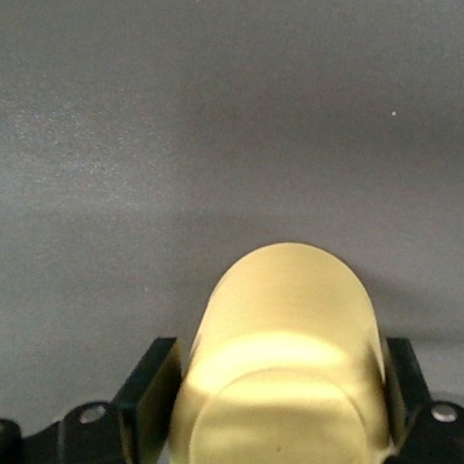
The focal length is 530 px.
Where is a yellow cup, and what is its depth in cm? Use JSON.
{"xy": [279, 419], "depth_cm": 12.6}
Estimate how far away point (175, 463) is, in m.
0.13
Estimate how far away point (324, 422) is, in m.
0.13
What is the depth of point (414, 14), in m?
0.21
